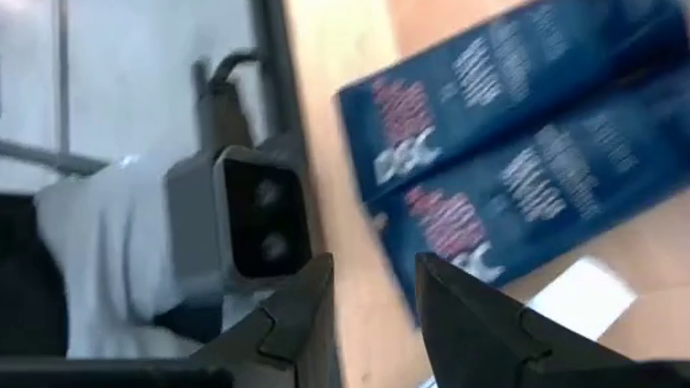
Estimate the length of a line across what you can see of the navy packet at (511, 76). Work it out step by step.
Physical size ~ 3.0 cm
Opposite edges: (487, 23), (532, 119)
Apparent size = sqrt((532 - 487)**2 + (119 - 23)**2) = 106 px
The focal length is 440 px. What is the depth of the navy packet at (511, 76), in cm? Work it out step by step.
Depth = focal length * physical size / apparent size = 440 * 3.0 / 106 = 12.5 cm
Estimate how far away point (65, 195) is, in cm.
57.1
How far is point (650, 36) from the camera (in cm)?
9.9
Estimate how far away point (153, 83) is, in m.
1.446
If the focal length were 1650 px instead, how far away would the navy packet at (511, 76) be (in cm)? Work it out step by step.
Depth = focal length * physical size / apparent size = 1650 * 3.0 / 106 = 46.7 cm
